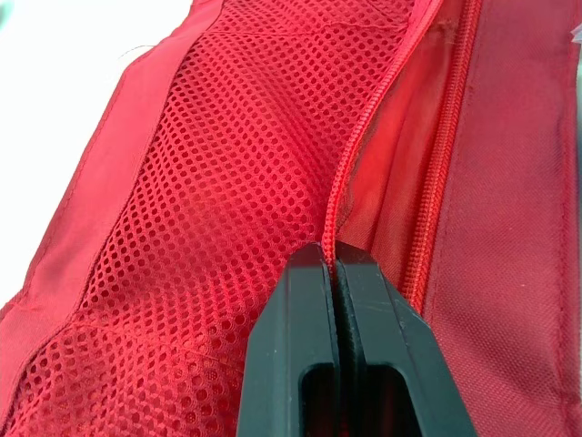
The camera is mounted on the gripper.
Is it the case that the surface at 267,230 lies farther from the camera than the surface at 447,28? True or false?
false
Give me the depth of the surface at 5,381. (in cm) Leave out the unit.
11.1
Depth estimate for the surface at 90,329, please. (in cm) Leave out the unit.
11.1
Give an estimate of the distance between the surface at 142,244 and the surface at 90,329. (in cm) Leave out the unit.
3.0
